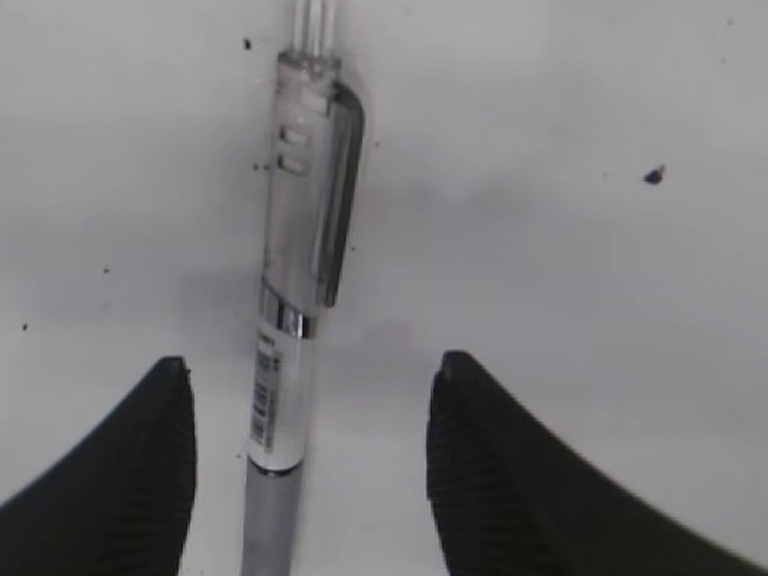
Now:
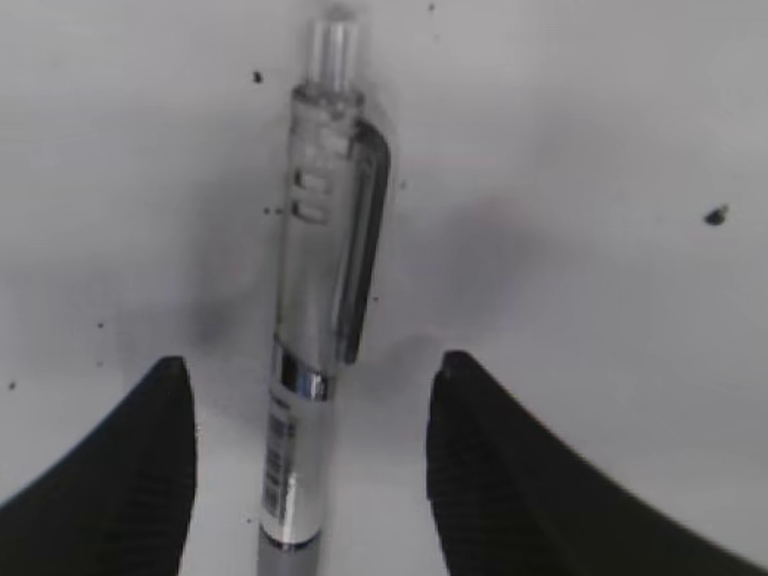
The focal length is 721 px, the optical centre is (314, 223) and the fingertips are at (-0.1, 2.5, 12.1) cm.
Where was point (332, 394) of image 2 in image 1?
[313, 332]
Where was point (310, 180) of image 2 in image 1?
[293, 135]
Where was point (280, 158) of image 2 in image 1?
[267, 117]
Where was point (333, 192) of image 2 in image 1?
[313, 147]
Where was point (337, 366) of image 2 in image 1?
[318, 309]
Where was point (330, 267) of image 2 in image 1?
[311, 216]
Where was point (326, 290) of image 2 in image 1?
[307, 238]
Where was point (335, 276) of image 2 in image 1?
[315, 225]
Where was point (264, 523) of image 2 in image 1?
[252, 453]
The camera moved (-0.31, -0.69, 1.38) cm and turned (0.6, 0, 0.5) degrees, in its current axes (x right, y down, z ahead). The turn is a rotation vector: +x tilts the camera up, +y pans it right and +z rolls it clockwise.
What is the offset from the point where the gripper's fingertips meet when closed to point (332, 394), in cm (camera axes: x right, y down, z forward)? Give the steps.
Same point in image 1: (313, 332)
Lens distortion: small
Corrected for the turn = (313, 332) rotated by (-0.6, 0, -0.5) degrees = (314, 340)
Shift in y = 340 - 394 = -54 px
Pixels from centre = 340 - 223 = 117 px
Depth = (focal length * move down - pixels from centre * move ahead) / shift = (721 * (-0.69) - 117 * 1.38) / (-54) = (-497.49 - 161.46) / (-54) = -658.95 / (-54) = 12.2 cm
Right of the camera = (x - centre x) * depth / focal length = (332 - 314) * 12.2 / 721 = 0.3 cm
Down from the camera = (y - centre y) * depth / focal length = (394 - 223) * 12.2 / 721 = 2.9 cm
From the fingertips = (right, down, depth) - fingertips = (0.3, 2.9, 12.2) - (-0.1, 2.5, 12.1) = (0.4, 0.4, 0.1) cm
Between the fingers? yes
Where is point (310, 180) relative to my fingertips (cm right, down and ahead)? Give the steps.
Same point in image 1: (293, 135)
Lens distortion: small
Corrected for the turn = (293, 135) rotated by (-0.6, 0, -0.5) degrees = (292, 143)
Shift in y = 143 - 180 = -37 px
Pixels from centre = 143 - 223 = -80 px
Depth = (focal length * move down - pixels from centre * move ahead) / shift = (721 * (-0.69) - (-80) * 1.38) / (-37) = (-497.49 - (-110.4)) / (-37) = -387.09 / (-37) = 10.5 cm
Right of the camera = (x - centre x) * depth / focal length = (310 - 314) * 10.5 / 721 = -0.1 cm
Down from the camera = (y - centre y) * depth / focal length = (180 - 223) * 10.5 / 721 = -0.6 cm
From the fingertips = (right, down, depth) - fingertips = (-0.1, -0.6, 10.5) - (-0.1, 2.5, 12.1) = (0.0, -3.1, -1.6) cm
Between the fingers? no
